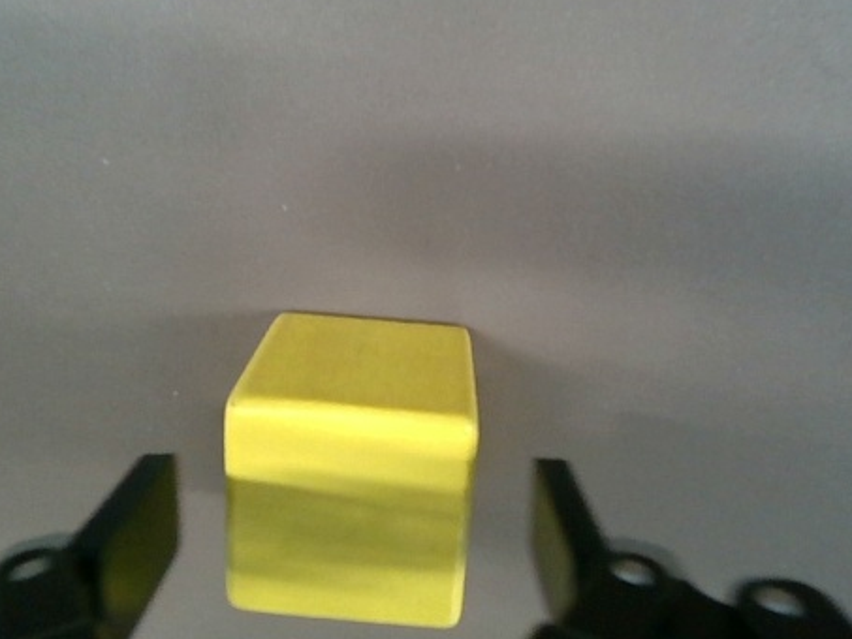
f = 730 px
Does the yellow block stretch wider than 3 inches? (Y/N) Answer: N
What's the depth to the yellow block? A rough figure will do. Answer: Roughly 6 inches.
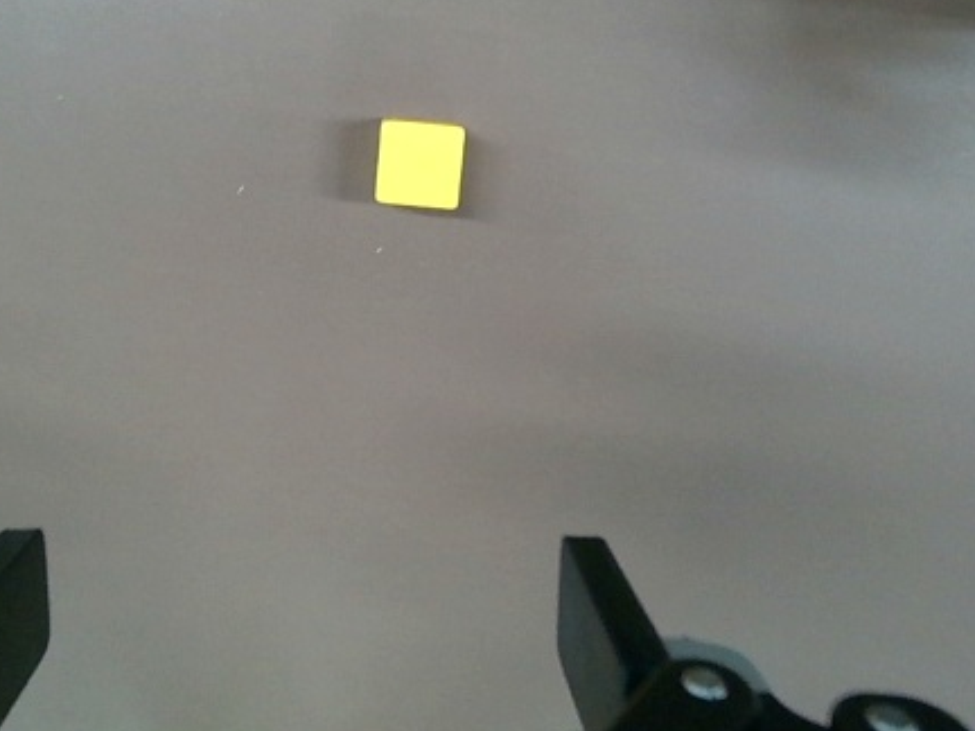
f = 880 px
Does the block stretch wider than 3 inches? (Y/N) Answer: N
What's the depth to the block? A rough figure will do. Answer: Roughly 20 inches.
